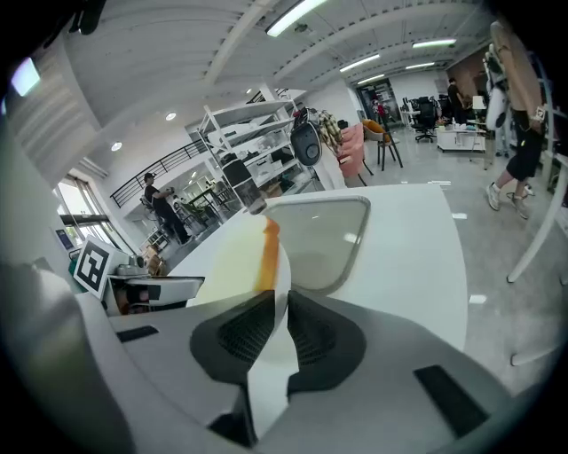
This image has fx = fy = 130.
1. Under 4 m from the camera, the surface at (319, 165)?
Yes
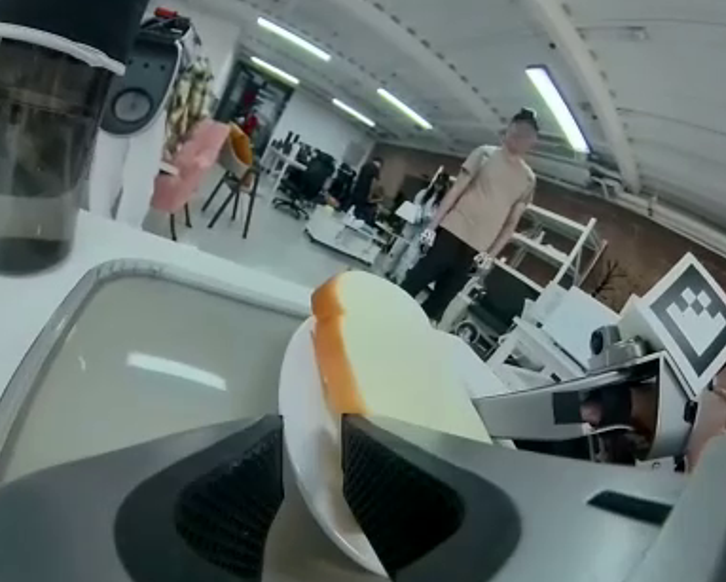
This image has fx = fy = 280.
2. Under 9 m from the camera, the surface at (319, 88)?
Yes
